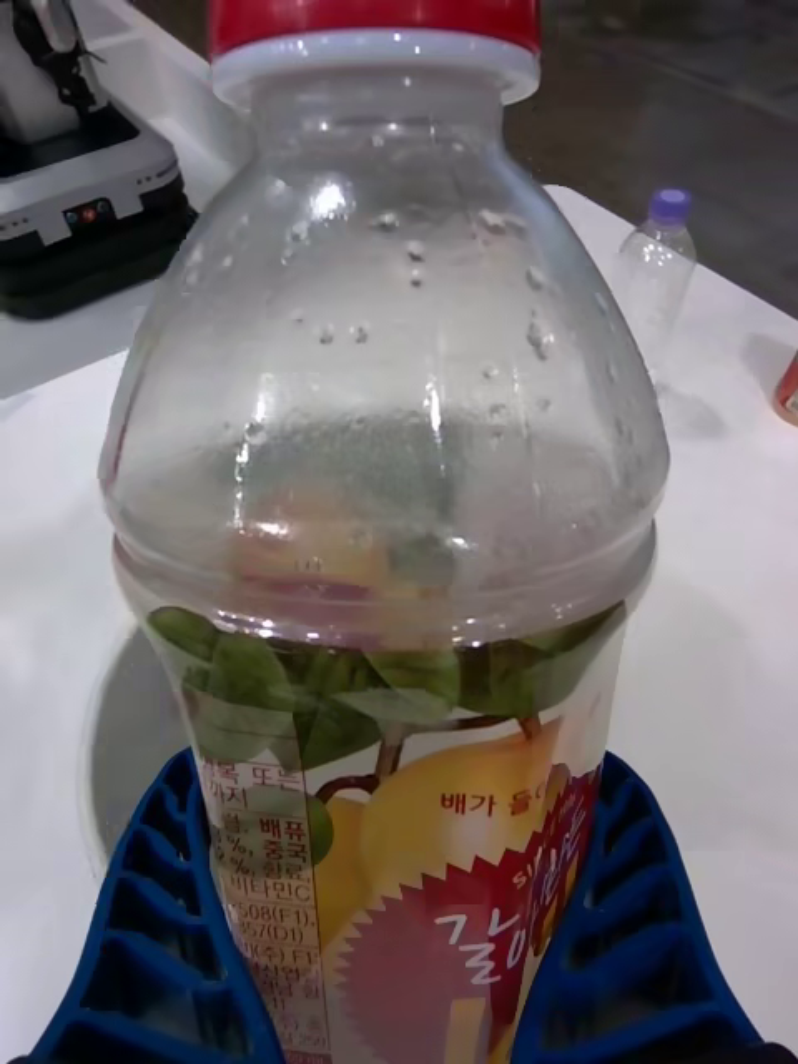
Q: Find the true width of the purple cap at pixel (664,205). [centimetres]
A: ~3.0 cm
